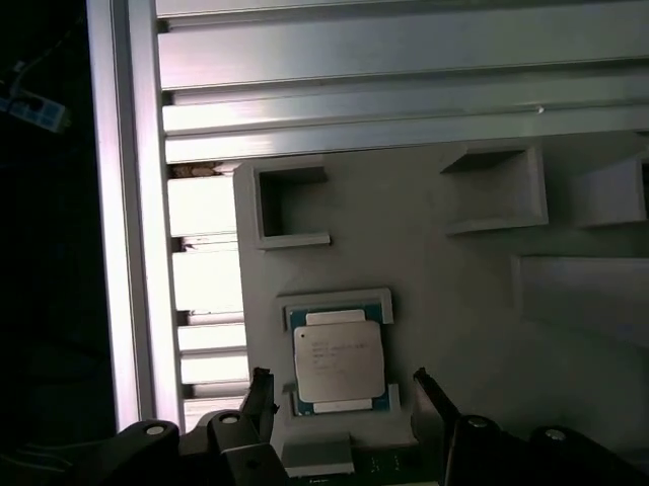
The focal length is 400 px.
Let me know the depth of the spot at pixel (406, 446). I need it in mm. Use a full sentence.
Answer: The depth of the spot at pixel (406, 446) is 208 mm.
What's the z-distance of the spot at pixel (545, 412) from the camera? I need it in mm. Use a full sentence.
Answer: The camera sees the spot at pixel (545, 412) at a depth of 208 mm.
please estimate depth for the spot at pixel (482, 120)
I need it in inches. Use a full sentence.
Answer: The spot at pixel (482, 120) has a depth from the camera of 8.4 in.
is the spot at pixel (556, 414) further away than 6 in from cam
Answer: yes
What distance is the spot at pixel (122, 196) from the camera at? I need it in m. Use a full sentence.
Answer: Along the camera's viewing axis, the spot at pixel (122, 196) is 0.215 m out.
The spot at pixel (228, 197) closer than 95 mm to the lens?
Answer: no
